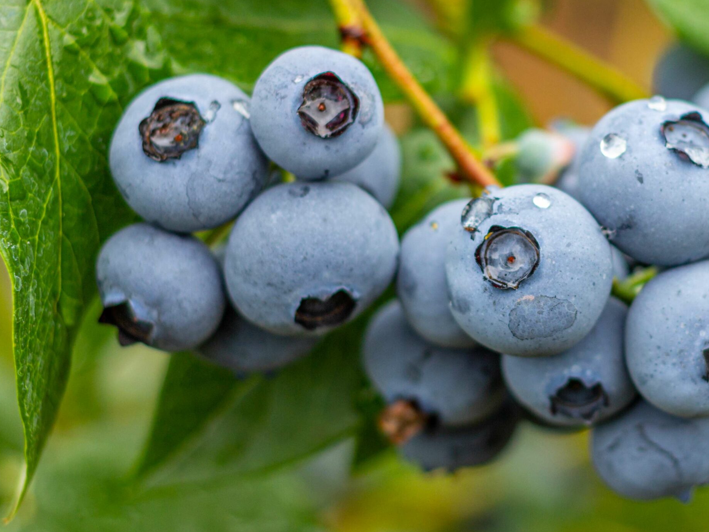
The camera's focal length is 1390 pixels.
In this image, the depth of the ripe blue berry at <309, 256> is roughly 131 millimetres.
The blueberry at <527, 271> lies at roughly 126 millimetres from the camera.
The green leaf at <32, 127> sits 131 millimetres from the camera.
